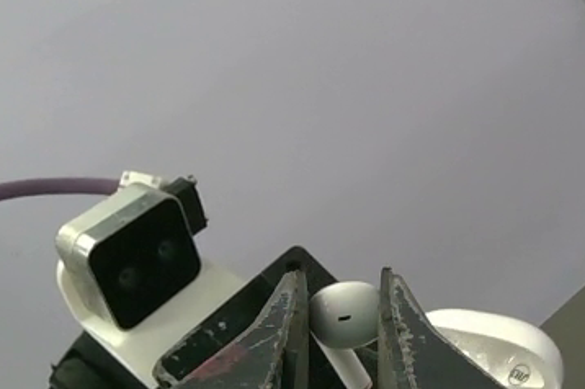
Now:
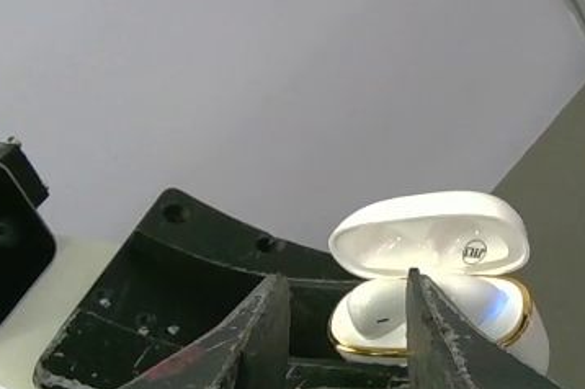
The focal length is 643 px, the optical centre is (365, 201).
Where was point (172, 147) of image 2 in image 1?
[257, 228]
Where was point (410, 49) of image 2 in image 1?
[491, 163]
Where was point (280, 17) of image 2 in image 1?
[372, 121]
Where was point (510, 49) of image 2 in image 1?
out of view
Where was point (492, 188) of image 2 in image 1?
[560, 306]
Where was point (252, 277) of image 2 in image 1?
moved
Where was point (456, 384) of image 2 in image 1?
on the gripper
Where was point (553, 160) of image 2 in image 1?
out of view
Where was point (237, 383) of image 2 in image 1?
on the gripper
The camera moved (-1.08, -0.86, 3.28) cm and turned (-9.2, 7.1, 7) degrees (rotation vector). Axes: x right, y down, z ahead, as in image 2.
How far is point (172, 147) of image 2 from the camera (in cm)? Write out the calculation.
In image 1: (257, 228)
Lens distortion: small
With the camera's turn undone = (257, 228) rotated by (9.2, -7.1, -7) degrees = (170, 142)
Parallax in y = 142 - 147 = -5 px, too small to triangulate
Depth: about 65.6 cm
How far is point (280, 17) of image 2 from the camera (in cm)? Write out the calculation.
In image 1: (372, 121)
Lens distortion: small
With the camera's turn undone = (372, 121) rotated by (9.2, -7.1, -7) degrees = (274, 17)
Parallax in x = 274 - 280 = -6 px, too small to triangulate
Depth: about 68.9 cm
